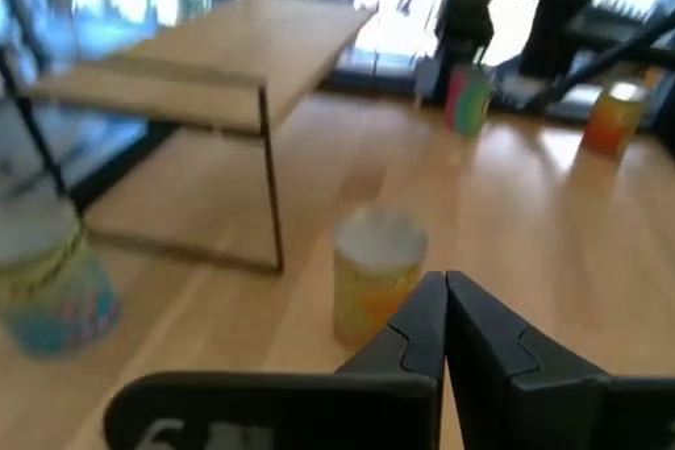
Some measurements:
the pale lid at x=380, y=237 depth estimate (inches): 12.0
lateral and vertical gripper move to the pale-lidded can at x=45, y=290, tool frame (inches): left 9.6 and down 3.3
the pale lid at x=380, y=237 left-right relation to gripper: left
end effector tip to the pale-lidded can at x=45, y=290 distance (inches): 11.6
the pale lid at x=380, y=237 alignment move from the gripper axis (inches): left 1.0 and down 2.4
